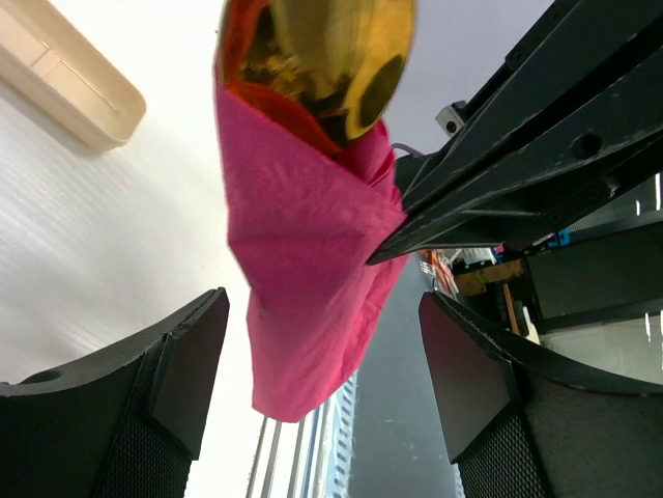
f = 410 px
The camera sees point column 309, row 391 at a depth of 19 cm.
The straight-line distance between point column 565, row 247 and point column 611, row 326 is 105 cm.
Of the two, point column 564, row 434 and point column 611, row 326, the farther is point column 611, row 326.
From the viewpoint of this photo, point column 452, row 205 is 14 cm away.
